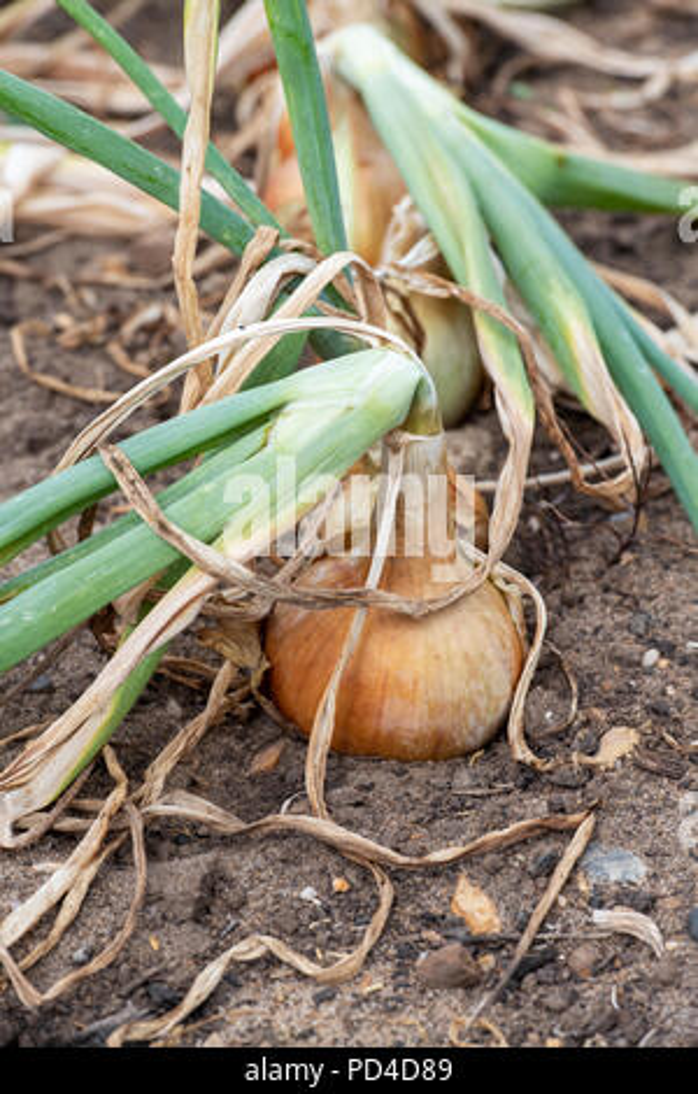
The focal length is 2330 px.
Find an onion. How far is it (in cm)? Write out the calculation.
Position in the image: (399, 657)
Edges: (266, 645), (520, 669)
Size in pixels = √((520 - 266)² + (669 - 645)²) = 255 px
Physical size ≈ 7.9 cm
Distance from the camera = focal length · physical size / size in pixels = 2330 · 7.9 / 255 = 72.2 cm
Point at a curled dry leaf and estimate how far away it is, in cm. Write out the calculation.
Position in the image: (631, 925)
Edges: (594, 911), (664, 946)
Size in pixels = √((664 - 594)² + (946 - 911)²) = 78 px
Physical size ≈ 2.3 cm
Distance from the camera = focal length · physical size / size in pixels = 2330 · 2.3 / 78 = 68.7 cm
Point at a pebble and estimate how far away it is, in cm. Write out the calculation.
Position in the image: (450, 967)
Edges: (417, 967), (480, 969)
Size in pixels = √((480 - 417)² + (969 - 967)²) = 63 px
Physical size ≈ 1.8 cm
Distance from the camera = focal length · physical size / size in pixels = 2330 · 1.8 / 63 = 66.6 cm
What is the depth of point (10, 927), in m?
0.671
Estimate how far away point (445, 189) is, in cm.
85.4
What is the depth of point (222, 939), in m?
0.676
